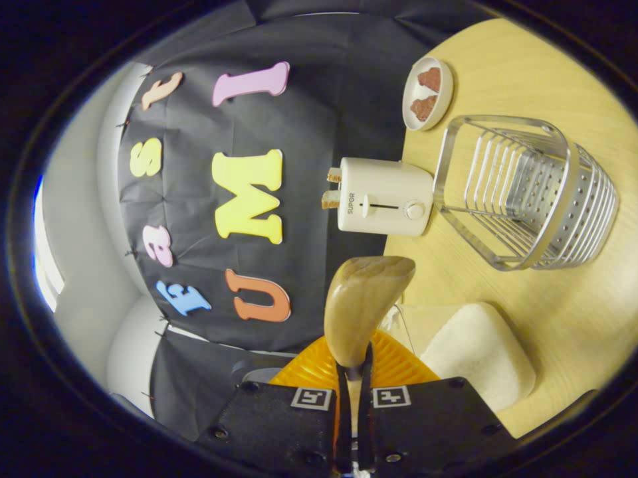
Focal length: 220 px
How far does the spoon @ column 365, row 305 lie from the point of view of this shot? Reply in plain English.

Roughly 0.077 m from the viewpoint.

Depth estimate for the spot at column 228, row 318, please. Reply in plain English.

Maybe 0.955 m.

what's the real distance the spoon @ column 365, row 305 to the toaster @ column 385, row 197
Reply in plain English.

0.265 m or so.

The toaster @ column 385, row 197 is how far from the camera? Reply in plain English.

Its depth is about 0.308 m.

